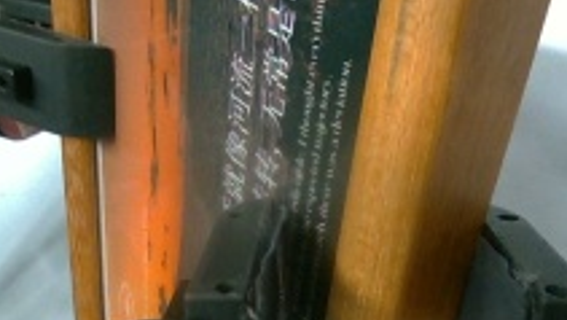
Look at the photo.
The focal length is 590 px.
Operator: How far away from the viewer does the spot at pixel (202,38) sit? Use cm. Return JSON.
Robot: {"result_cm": 10.2}
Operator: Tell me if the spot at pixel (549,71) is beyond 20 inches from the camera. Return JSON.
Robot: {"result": false}
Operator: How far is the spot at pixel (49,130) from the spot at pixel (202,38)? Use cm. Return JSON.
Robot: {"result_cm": 6.6}
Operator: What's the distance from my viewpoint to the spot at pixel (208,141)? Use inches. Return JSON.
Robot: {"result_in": 4.1}
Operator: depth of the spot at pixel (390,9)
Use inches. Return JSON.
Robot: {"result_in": 2.7}
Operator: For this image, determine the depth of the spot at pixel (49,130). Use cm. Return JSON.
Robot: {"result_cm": 14.8}
